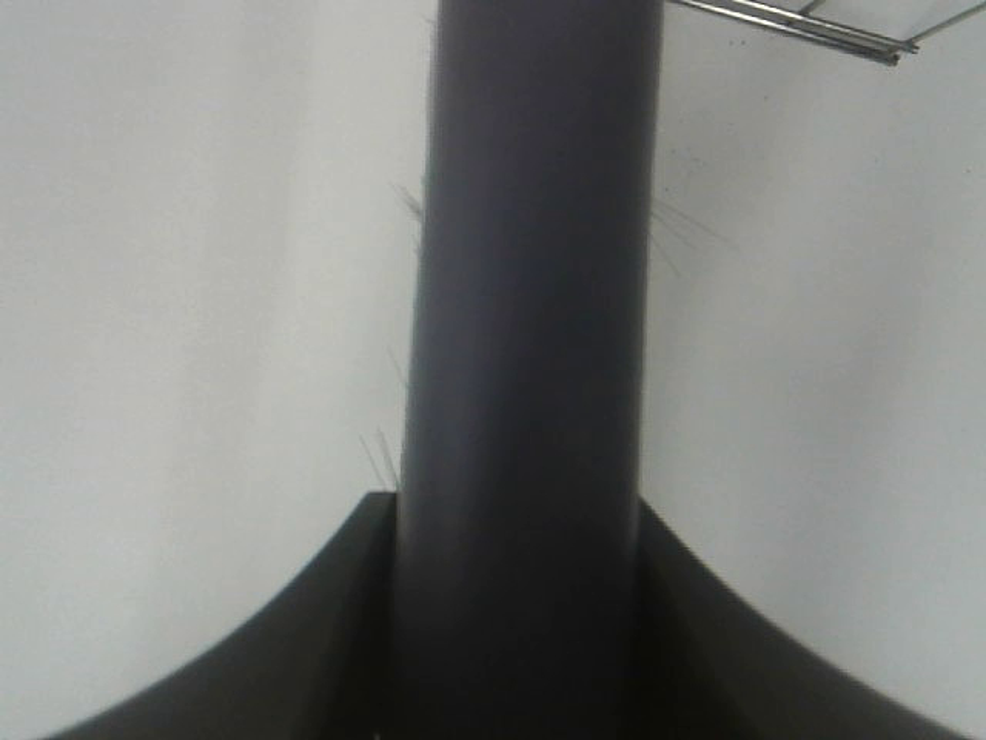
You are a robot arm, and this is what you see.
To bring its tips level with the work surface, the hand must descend 5.5 inches.
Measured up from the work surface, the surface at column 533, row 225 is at 6.3 inches.
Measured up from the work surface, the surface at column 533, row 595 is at 6.7 inches.
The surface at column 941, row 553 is 0.0 inches above the work surface.
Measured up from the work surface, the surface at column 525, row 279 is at 6.4 inches.
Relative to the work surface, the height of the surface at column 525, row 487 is 6.6 inches.
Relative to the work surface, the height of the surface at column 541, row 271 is 6.4 inches.
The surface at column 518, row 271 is 6.4 inches above the work surface.
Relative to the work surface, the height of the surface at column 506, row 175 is 6.3 inches.
